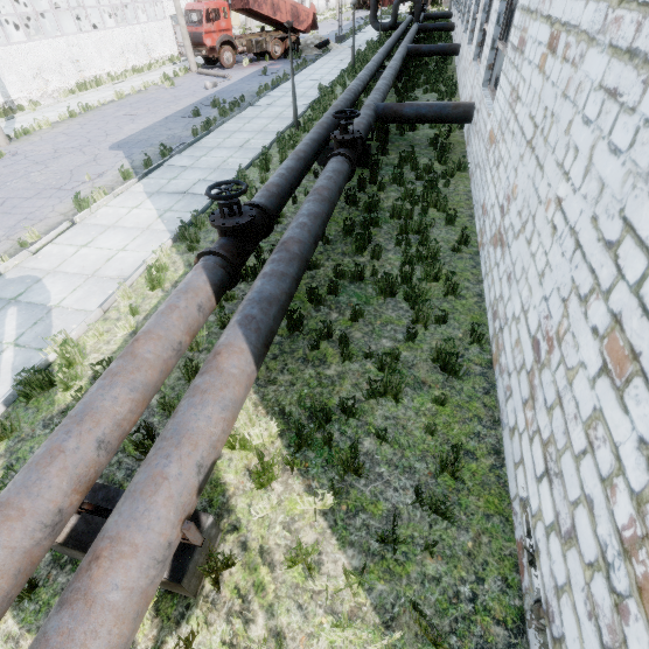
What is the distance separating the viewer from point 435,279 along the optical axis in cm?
689

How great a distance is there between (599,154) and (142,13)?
74.8 metres

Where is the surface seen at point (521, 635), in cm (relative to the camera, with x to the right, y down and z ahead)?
(165, 262, 327)

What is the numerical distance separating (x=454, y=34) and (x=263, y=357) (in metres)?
35.9

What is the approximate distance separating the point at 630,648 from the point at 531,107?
5.81 meters

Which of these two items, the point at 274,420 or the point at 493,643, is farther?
the point at 274,420

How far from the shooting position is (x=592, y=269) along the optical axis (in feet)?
9.79

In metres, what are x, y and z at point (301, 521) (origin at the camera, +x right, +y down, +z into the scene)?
(-0.25, 2.06, 3.95)

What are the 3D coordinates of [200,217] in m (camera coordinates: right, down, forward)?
(-2.92, -2.51, 8.59)

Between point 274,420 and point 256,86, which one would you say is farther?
point 256,86

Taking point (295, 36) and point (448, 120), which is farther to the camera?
point (295, 36)

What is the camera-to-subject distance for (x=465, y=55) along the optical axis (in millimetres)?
17190

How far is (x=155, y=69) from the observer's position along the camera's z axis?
90.6 ft

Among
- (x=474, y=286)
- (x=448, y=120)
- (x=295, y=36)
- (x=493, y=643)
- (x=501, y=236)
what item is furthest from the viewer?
(x=295, y=36)

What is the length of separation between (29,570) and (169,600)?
1.25 meters

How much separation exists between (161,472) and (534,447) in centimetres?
337

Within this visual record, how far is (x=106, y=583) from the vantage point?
2468 millimetres

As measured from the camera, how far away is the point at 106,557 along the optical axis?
257 centimetres

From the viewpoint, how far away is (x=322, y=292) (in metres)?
6.81

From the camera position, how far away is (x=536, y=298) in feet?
13.5

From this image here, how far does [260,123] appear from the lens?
50.6 feet

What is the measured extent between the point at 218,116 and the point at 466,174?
39.0 feet

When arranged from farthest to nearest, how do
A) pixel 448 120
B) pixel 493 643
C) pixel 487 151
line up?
1. pixel 448 120
2. pixel 487 151
3. pixel 493 643
